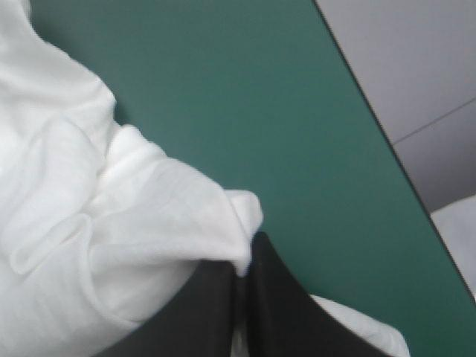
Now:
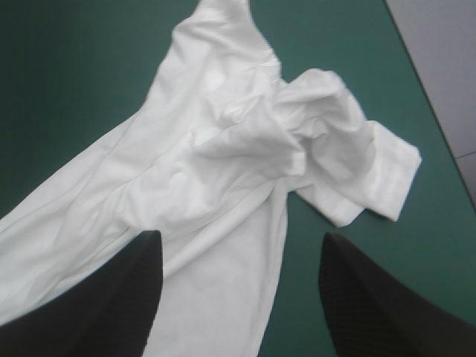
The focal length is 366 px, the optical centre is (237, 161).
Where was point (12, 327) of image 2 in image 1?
on the gripper
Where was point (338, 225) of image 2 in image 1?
hidden
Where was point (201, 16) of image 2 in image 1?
out of view
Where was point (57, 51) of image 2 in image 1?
out of view
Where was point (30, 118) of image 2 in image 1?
out of view
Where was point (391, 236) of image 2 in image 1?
hidden
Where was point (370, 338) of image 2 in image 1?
on the gripper
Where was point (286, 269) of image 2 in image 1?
out of view
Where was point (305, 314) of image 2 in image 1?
out of view
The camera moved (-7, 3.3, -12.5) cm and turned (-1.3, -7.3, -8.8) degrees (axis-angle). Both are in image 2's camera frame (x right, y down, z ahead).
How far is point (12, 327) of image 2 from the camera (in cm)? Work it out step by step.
In image 1: it moves with the camera, so can't triangulate
Depth ≈ 6.7 cm
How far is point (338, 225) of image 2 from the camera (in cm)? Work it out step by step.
In image 1: hidden, so can't triangulate
Depth ≈ 33.6 cm
